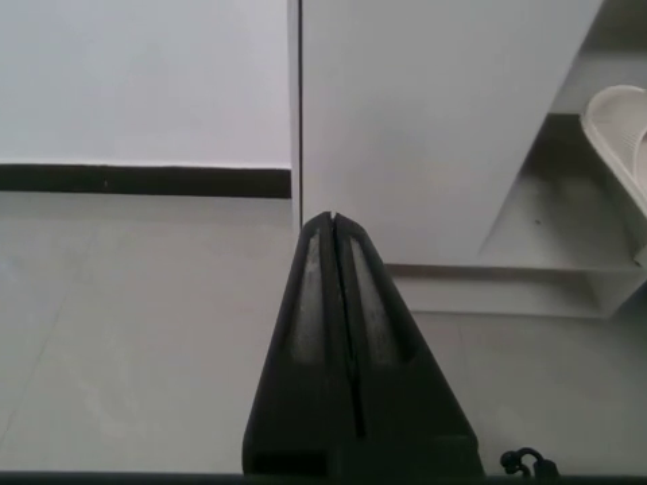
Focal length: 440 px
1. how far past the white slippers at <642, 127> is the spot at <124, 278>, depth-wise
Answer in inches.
11.1 in.
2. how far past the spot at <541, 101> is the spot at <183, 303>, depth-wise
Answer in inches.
9.7 in.
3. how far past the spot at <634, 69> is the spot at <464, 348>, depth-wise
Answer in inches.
4.6 in.
